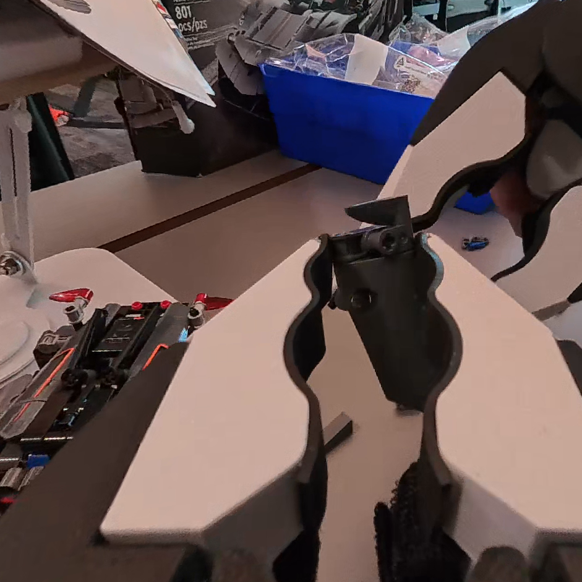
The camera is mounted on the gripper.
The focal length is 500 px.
1. I want to know how far point 581,364 is from point 469,372. In cm, please. Digits only.
2.0
2. Point 119,311: how much farther than point 279,372? In cm, please. Digits only.
21.3
3. 30 cm — is point 173,147 closer than that to the camera? Answer yes or no.
No
4. 8 cm — is point 404,371 closer than that to the camera? Answer yes or no.
No
5. I need to know which of point 126,274 and point 581,364 is farther from the camera.
point 126,274
